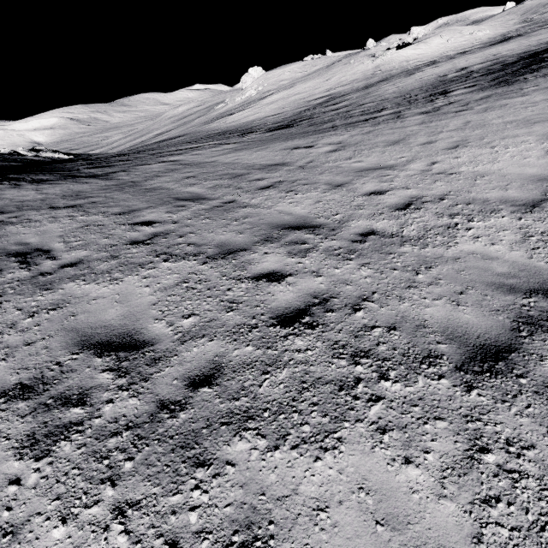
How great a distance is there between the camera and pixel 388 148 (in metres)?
9.58

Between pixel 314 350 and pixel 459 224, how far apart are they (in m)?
4.09

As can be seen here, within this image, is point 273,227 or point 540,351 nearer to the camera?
point 540,351

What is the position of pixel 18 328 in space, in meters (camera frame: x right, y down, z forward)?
(-3.61, 0.77, 3.87)

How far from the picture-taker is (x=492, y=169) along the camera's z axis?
684 centimetres

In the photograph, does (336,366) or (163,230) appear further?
(163,230)

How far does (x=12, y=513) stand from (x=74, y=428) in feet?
2.14

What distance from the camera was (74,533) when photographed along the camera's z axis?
6.66 feet

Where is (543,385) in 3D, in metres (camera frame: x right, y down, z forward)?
(2.57, 1.07, 2.62)

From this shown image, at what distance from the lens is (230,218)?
675 centimetres

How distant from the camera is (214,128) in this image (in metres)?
32.2

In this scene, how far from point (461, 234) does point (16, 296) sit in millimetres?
7731

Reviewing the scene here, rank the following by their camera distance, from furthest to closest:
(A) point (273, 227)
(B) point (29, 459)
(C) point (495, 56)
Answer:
(C) point (495, 56), (A) point (273, 227), (B) point (29, 459)

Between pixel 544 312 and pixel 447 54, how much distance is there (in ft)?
132

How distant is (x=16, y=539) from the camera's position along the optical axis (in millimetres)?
2031

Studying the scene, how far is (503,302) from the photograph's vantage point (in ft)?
11.7

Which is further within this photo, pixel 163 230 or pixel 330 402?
pixel 163 230

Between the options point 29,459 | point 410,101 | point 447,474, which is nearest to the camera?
point 447,474

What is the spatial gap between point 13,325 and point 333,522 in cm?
471

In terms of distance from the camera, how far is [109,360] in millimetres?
3328

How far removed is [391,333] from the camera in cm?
331

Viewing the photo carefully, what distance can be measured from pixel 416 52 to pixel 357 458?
4541 centimetres

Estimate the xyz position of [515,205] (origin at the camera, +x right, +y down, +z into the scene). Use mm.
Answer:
(4738, -1333, 5367)
